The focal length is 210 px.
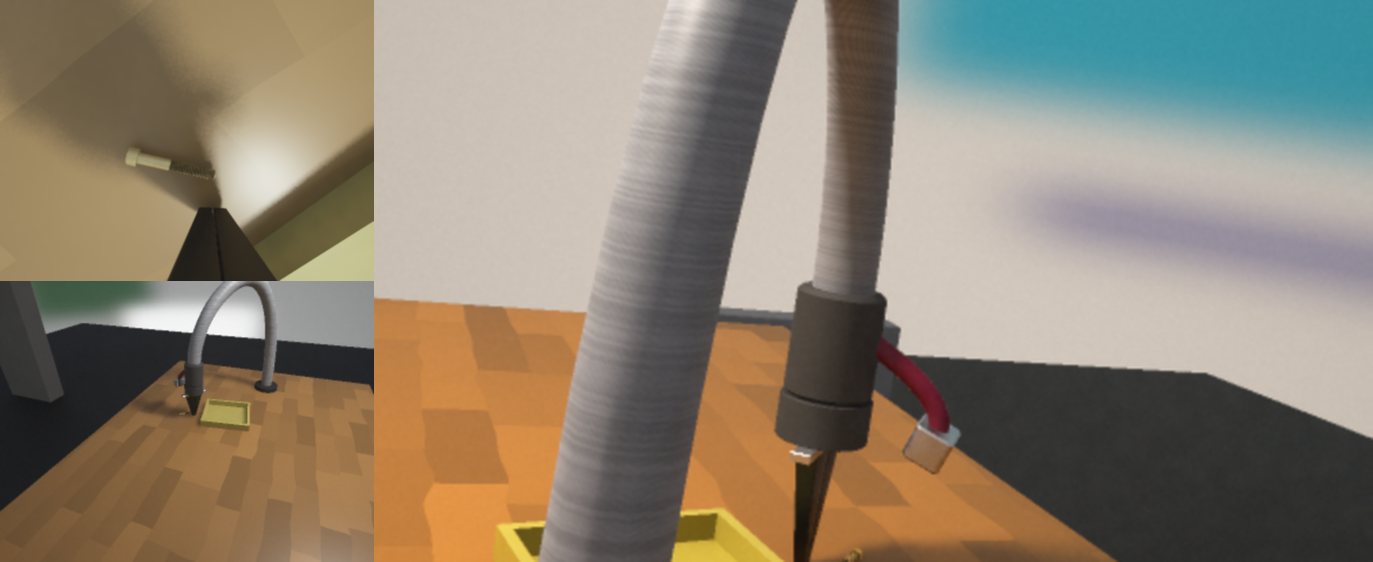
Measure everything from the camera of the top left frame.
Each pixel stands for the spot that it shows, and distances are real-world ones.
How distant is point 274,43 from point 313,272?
9.2cm

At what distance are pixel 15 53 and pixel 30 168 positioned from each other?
0.050 meters

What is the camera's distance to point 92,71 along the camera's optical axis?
8.3 centimetres

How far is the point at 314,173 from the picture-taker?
0.314 feet

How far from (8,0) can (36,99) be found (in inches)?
1.38

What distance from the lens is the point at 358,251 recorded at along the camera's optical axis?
0.347 feet

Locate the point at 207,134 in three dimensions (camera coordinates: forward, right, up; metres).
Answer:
(0.091, 0.009, 0.002)

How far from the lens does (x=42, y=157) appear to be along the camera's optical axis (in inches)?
3.79

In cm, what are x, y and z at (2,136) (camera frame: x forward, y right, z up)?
(9.3, -8.2, 0.2)

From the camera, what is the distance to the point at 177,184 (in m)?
0.099

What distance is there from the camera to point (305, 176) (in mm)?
96

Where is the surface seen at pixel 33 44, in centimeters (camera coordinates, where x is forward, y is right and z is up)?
(8.0, -5.9, 3.7)

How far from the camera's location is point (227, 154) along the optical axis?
9.3cm

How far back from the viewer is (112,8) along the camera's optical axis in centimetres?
7.6

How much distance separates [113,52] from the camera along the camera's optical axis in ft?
0.265
